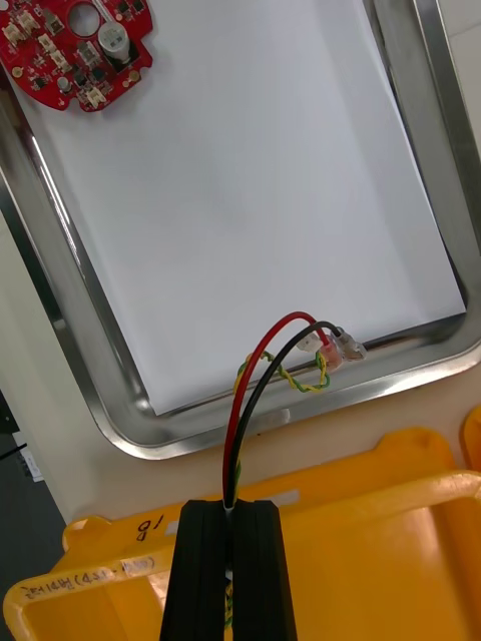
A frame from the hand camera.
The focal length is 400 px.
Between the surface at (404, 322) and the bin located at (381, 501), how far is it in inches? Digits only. 4.2
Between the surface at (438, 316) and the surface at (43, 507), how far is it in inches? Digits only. 12.9
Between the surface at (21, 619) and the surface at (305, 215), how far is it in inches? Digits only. 12.1
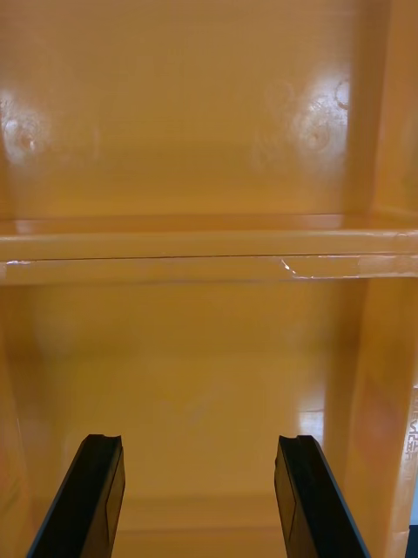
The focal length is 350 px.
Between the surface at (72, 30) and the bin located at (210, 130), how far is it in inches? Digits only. 4.5
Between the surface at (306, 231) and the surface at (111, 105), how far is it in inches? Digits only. 6.4
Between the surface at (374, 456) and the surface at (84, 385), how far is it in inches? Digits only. 9.7
